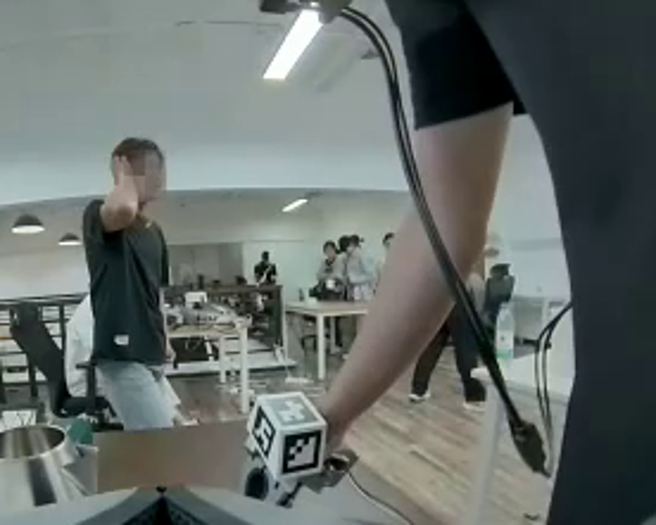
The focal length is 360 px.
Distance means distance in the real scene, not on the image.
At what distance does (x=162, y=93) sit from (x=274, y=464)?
4.524 meters

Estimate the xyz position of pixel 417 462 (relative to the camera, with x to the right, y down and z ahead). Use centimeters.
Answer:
(63.1, 119.7, 219.1)

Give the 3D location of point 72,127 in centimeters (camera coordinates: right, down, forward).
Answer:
(-271.2, -169.3, 331.8)

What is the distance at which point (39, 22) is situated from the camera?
241.4 centimetres

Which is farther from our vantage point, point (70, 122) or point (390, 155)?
point (390, 155)

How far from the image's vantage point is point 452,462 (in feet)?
7.262

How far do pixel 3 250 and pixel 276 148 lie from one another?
4.439 metres

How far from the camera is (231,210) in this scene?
6.190 metres

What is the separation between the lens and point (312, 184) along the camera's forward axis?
183.22 inches

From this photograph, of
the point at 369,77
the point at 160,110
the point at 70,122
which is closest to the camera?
the point at 70,122

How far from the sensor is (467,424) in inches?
109.75

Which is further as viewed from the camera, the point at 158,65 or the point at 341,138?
the point at 341,138

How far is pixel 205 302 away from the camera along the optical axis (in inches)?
123.80

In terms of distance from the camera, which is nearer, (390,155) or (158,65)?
(158,65)

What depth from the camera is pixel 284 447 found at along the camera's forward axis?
1.249ft

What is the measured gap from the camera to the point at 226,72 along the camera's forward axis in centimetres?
422.6

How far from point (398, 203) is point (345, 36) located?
3186mm

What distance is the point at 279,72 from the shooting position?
2.991 m

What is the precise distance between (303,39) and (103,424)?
313.7 cm

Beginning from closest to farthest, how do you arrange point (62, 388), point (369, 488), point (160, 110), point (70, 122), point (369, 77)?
point (369, 488), point (62, 388), point (70, 122), point (160, 110), point (369, 77)

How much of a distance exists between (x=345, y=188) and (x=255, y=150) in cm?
124.8

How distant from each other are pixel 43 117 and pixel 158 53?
151.3 centimetres

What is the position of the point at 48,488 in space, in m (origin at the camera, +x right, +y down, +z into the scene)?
(-0.245, 0.218, 0.226)
